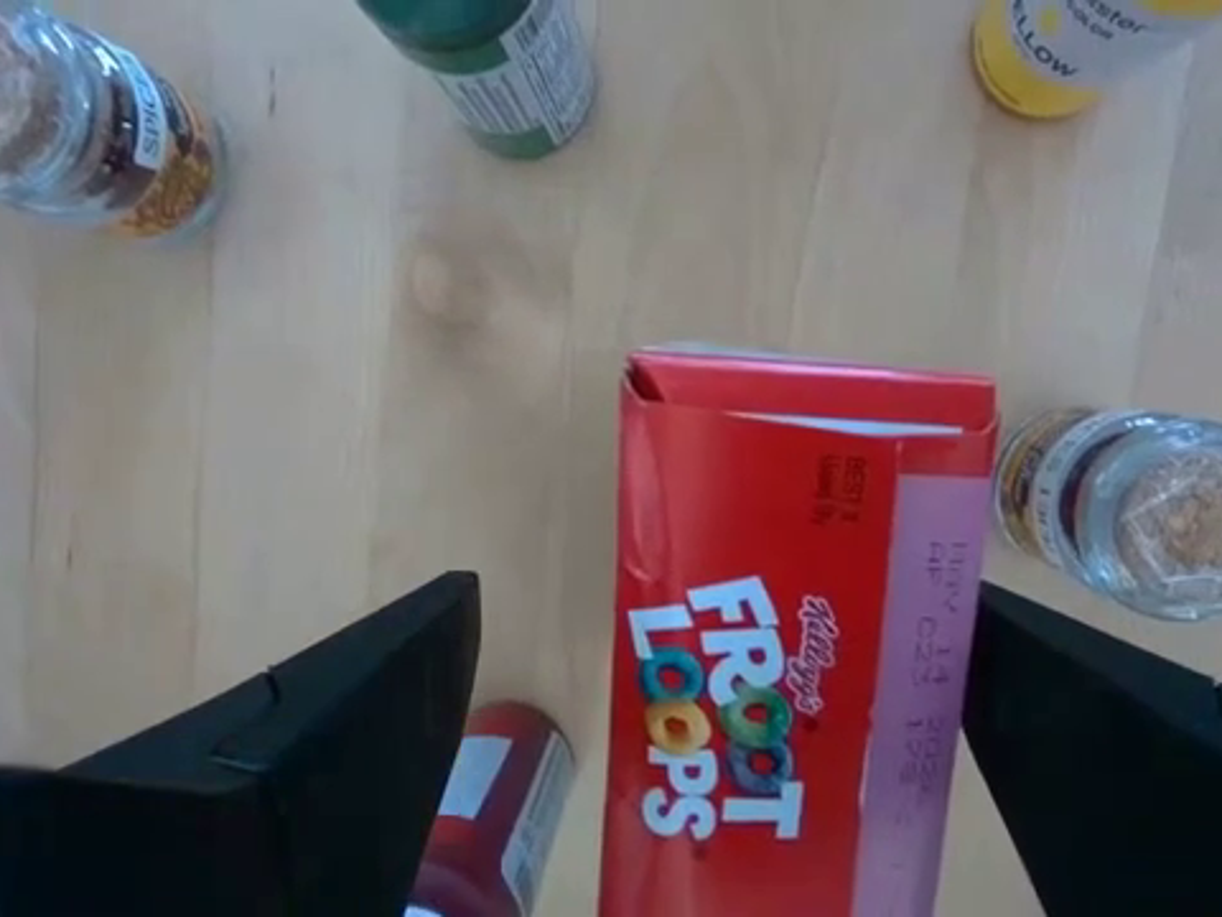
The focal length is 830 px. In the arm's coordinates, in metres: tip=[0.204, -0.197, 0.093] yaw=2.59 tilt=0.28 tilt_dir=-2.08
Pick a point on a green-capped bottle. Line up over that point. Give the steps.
Green-capped bottle: pixel (502, 49)
Where the gripper would land: (707, 610)
Gap right in the image ≈ -0.033 m
Gap up in the image ≈ 0.088 m
Image right, in the arm's axes = (cos(yaw), sin(yaw)) = (cos(2.59), sin(2.59)) = (-0.852, 0.524)
Image up, in the arm's axes = (-sin(yaw), cos(yaw)) = (-0.524, -0.852)
Move = gap right × image right + gap up × image up = -0.033 × (-0.852, 0.524) + 0.088 × (-0.524, -0.852) = (-0.018, -0.092) m
Target = tip + move = (0.204, -0.197) + (-0.018, -0.092) = (0.186, -0.289) m
Distance to move = √((-0.018)² + (-0.092)²) = 0.094 m
Lined up to begin with (within 0.02 m)? 0.094 ≥ 0.02, so no
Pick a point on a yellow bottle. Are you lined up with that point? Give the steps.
Yellow bottle: pixel (1057, 47)
Where the gripper would land: (707, 610)
Gap right in the image ≈ 0.075 m
Gap up in the image ≈ 0.100 m
Image right, in the arm's axes = (cos(yaw), sin(yaw)) = (cos(2.59), sin(2.59)) = (-0.852, 0.524)
Image up, in the arm's axes = (-sin(yaw), cos(yaw)) = (-0.524, -0.852)
Move = gap right × image right + gap up × image up = 0.075 × (-0.852, 0.524) + 0.100 × (-0.524, -0.852) = (-0.116, -0.046) m
Target = tip + move = (0.204, -0.197) + (-0.116, -0.046) = (0.088, -0.243) m
Distance to move = √((-0.116)² + (-0.046)²) = 0.125 m
Lined up (within 0.02 m)? 0.125 ≥ 0.02, so no
